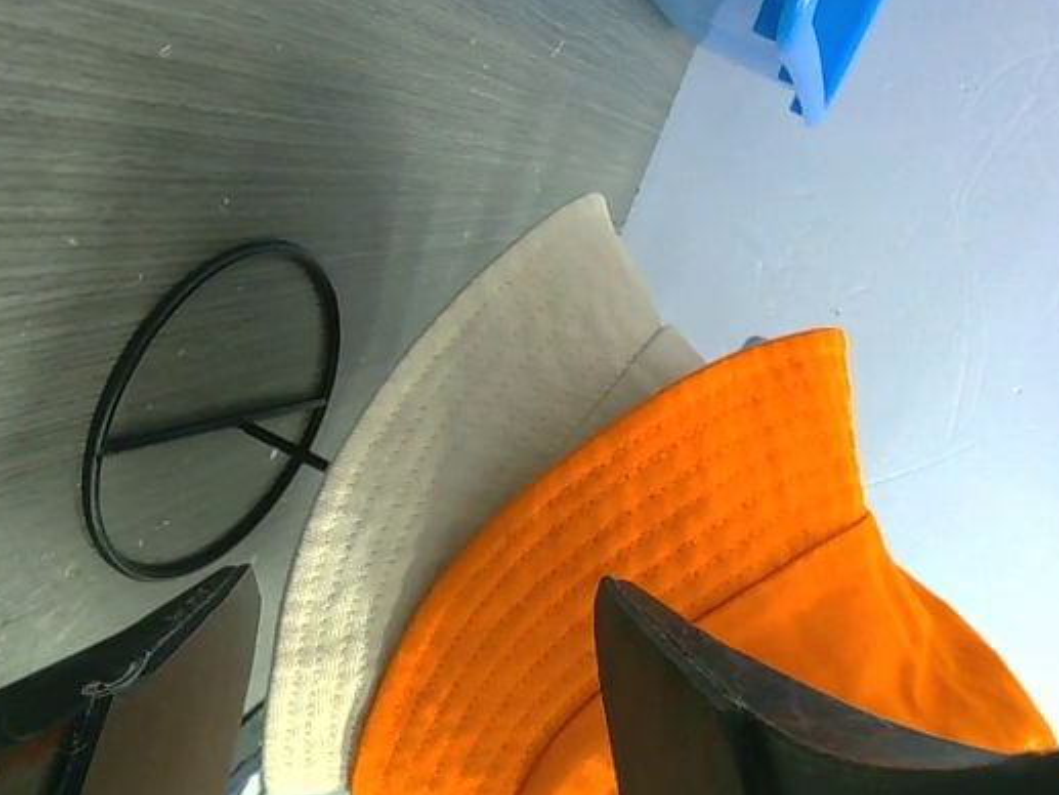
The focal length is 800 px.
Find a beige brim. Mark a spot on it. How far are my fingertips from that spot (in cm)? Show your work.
Where the fingertips would meet: pixel (422, 578), depth ≈ 14.9 cm
Beige brim: pixel (455, 464), depth ≈ 21.3 cm
Ahead = object depth − fingertip depth = 21.3 − 14.9 = 6.4 cm
Right of the fingertips ≈ 0.8 cm
Down from the fingertips ≈ -2.3 cm
Distance = √(ahead² + right² + down²) = √(6.4² + 0.8² + (-2.3)²) = 6.8 cm
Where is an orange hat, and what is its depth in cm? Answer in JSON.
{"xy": [701, 587], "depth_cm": 20.5}
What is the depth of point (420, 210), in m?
0.383
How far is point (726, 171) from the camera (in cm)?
74.9
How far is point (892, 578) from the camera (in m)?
0.219
